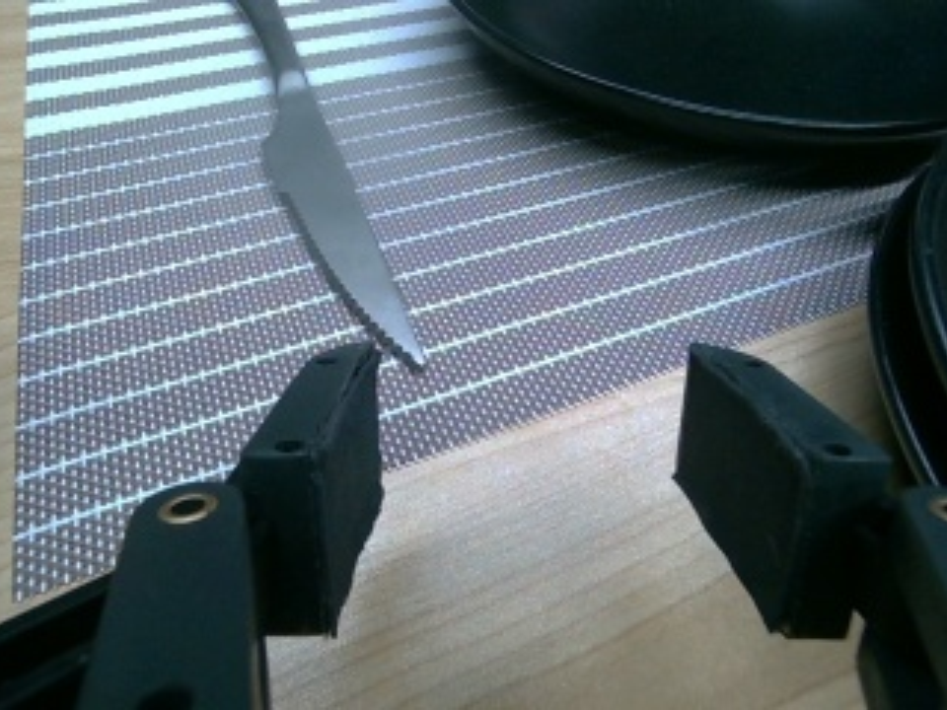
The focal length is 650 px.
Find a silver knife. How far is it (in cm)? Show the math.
Location: (303, 161)
Endpoints: (289, 200), (348, 175)
Apparent size = √((348 - 289)² + (200 - 175)²) = 64 px
Physical size ≈ 1.9 cm
Depth = focal length · physical size / apparent size = 650 · 1.9 / 64 = 19.3 cm
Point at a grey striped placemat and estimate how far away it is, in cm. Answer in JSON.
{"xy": [590, 244], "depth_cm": 17.3}
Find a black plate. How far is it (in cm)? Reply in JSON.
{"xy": [797, 72], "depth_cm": 22.3}
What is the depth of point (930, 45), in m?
0.231
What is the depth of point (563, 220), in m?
0.179
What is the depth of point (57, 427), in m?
0.132
